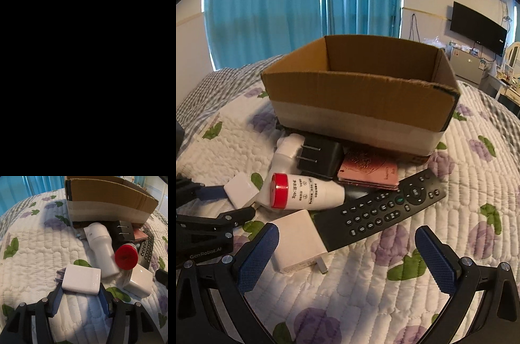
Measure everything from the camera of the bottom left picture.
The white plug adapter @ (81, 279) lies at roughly 0.102 m from the camera.
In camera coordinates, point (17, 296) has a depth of 0.074 m.
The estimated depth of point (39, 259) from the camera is 0.110 m.
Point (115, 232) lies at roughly 0.122 m from the camera.
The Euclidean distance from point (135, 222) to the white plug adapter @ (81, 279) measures 0.183 m.
